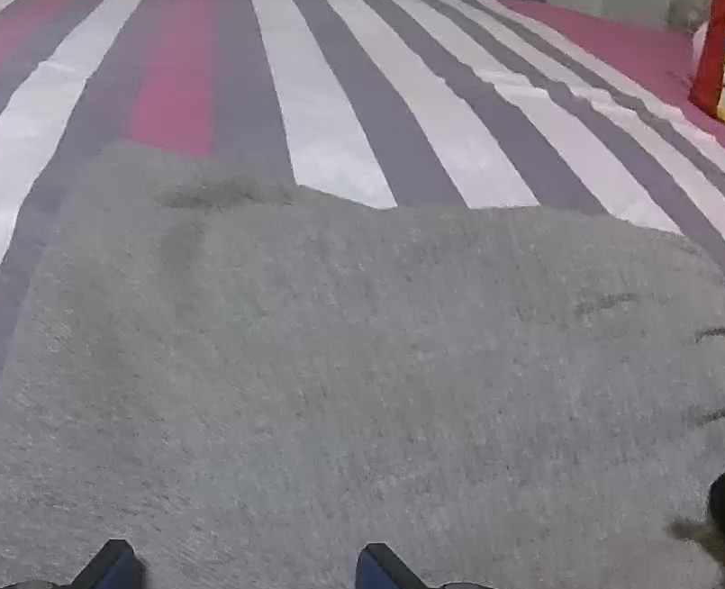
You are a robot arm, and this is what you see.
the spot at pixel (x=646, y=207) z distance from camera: 17.5 in.
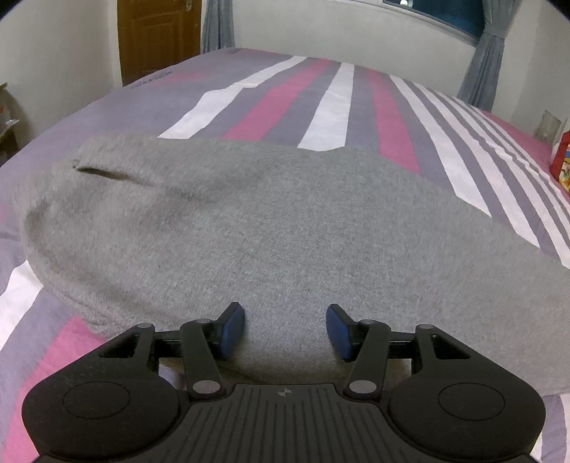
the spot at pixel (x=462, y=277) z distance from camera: 7.1 in.
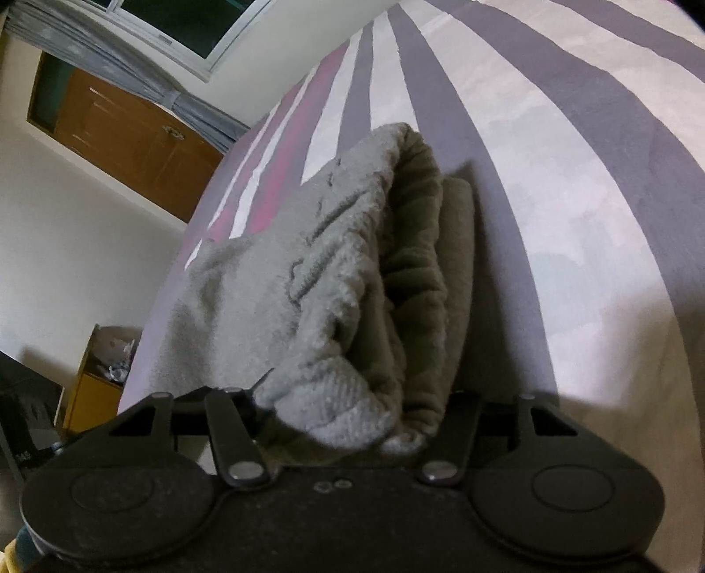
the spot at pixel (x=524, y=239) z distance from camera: 5.4 in.
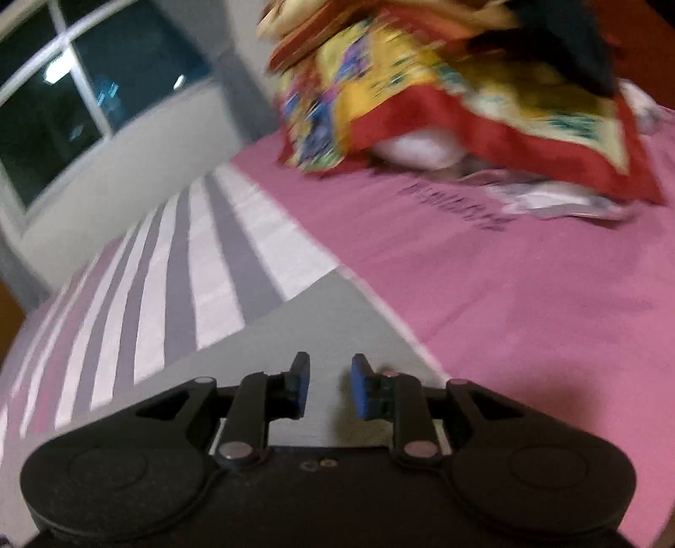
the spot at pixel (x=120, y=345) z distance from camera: 15.0 in.
